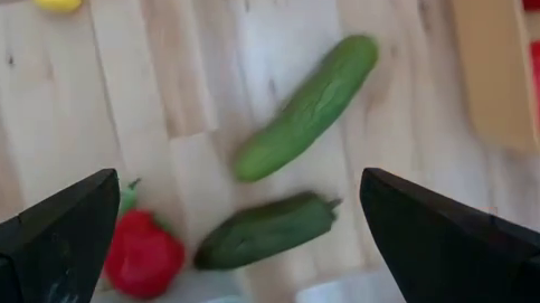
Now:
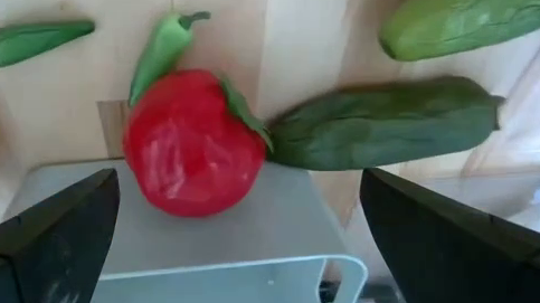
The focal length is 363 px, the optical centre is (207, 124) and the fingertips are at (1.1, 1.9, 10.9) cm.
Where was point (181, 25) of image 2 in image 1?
[130, 188]
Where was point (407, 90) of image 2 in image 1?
[276, 204]
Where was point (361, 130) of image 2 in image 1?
[249, 231]
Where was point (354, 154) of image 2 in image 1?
[251, 250]
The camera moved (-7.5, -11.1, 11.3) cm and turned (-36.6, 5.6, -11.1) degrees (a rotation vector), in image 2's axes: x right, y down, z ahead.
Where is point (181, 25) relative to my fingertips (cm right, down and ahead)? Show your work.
In image 1: (130, 188)
Lens distortion: small
With the camera's turn undone = (130, 188) rotated by (36.6, -5.6, 11.1) degrees = (92, -82)
Shift in y = -82 - 25 = -107 px
Pixels from centre = -82 - 124 = -206 px
Depth = (focal length * move down - pixels from centre * move ahead) / shift = (363 * (-11.1) - (-206) * 11.3) / (-107) = (-4029.3 - (-2327.8)) / (-107) = -1701.5 / (-107) = 15.9 cm
Right of the camera = (x - centre x) * depth / focal length = (181 - 207) * 15.9 / 363 = -1.1 cm
Down from the camera = (y - centre y) * depth / focal length = (25 - 124) * 15.9 / 363 = -4.3 cm
Offset = (right, down, depth) - fingertips = (-1.1, -4.3, 15.9) - (1.1, 1.9, 10.9) = (-2.2, -6.2, 5.0) cm
Between the fingers? no
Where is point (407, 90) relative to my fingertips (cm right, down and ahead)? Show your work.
In image 1: (276, 204)
Lens distortion: small
With the camera's turn undone = (276, 204) rotated by (36.6, -5.6, 11.1) degrees = (248, -28)
Shift in x = 248 - 407 = -159 px
Pixels from centre = 248 - 207 = 41 px
Depth = (focal length * move right - pixels from centre * move ahead) / shift = (363 * (-7.5) - 41 * 11.3) / (-159) = (-2722.5 - 463.3) / (-159) = -3185.8 / (-159) = 20.0 cm
Right of the camera = (x - centre x) * depth / focal length = (407 - 207) * 20.0 / 363 = 11.0 cm
Down from the camera = (y - centre y) * depth / focal length = (90 - 124) * 20.0 / 363 = -1.9 cm
Offset = (right, down, depth) - fingertips = (11.0, -1.9, 20.0) - (1.1, 1.9, 10.9) = (9.9, -3.8, 9.1) cm
Between the fingers? no
